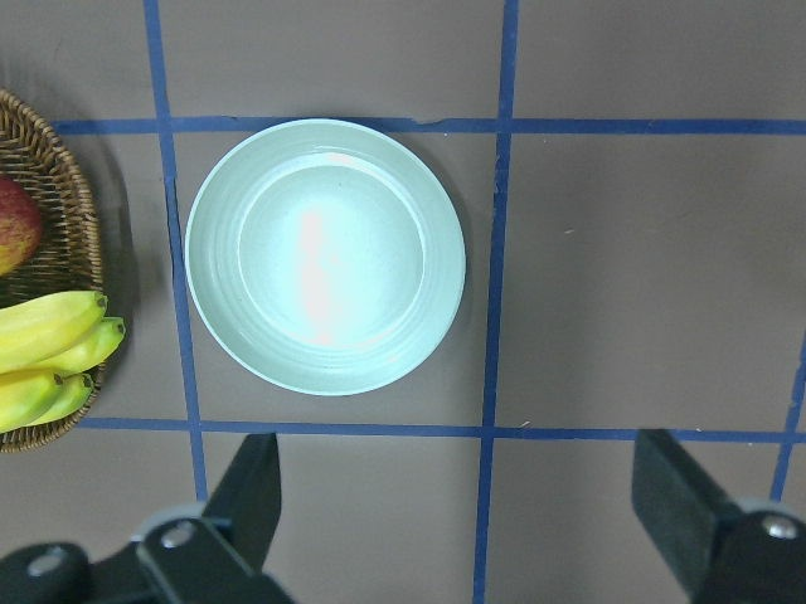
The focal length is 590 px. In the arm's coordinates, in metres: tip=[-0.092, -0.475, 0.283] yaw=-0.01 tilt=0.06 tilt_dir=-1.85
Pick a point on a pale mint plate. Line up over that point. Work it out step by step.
Pale mint plate: pixel (325, 246)
Where the gripper would land: (443, 255)
Gap right in the picture ≈ -0.085 m
Gap up in the picture ≈ 0.007 m
Picture right, in the arm's axes = (cos(yaw), sin(yaw)) = (cos(-0.01), sin(-0.01)) = (1.000, -0.010)
Picture up, in the arm's axes = (-sin(yaw), cos(yaw)) = (0.010, 1.000)
Move = gap right × picture right + gap up × picture up = -0.085 × (1.000, -0.010) + 0.007 × (0.010, 1.000) = (-0.085, 0.008) m
New position = tip + move = (-0.092, -0.475) + (-0.085, 0.008) = (-0.177, -0.467) m
Distance to move = √((-0.085)² + 0.008²) = 0.085 m
Lined up already (within 0.02 m)? 0.085 ≥ 0.02, so no
